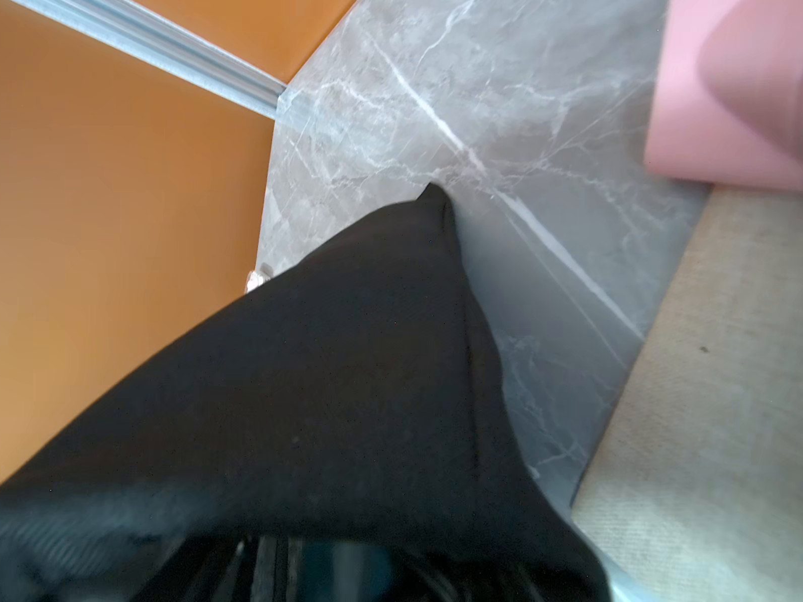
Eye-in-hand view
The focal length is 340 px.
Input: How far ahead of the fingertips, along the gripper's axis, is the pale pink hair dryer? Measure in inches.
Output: 1.3
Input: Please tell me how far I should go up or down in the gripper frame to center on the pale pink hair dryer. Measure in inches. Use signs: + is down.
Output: -3.6
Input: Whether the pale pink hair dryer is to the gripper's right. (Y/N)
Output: Y
